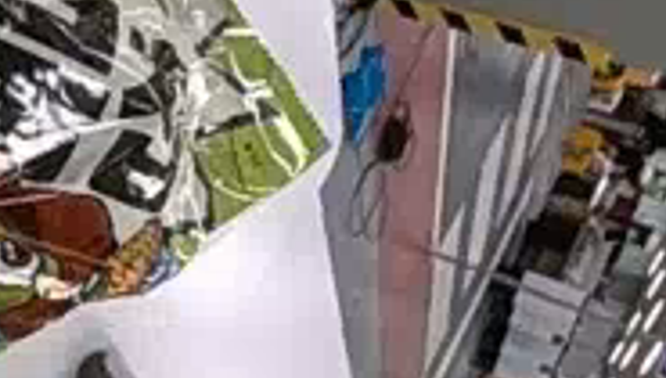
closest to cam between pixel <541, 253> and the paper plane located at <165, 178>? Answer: not in this picture
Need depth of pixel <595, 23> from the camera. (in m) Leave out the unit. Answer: 2.56
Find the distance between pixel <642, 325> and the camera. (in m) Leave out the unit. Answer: 10.25
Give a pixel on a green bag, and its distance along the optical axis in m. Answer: <5, 27>, 0.18 m
